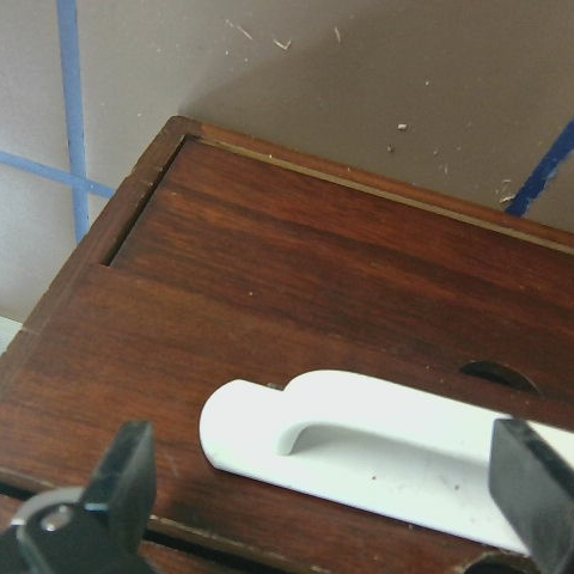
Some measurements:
hmm, the handle at [368, 449]... left of my hand or right?
right

What depth does the camera see the handle at [368, 449] at in centimeters? Roughly is fine. Spell it out.
sixteen centimetres

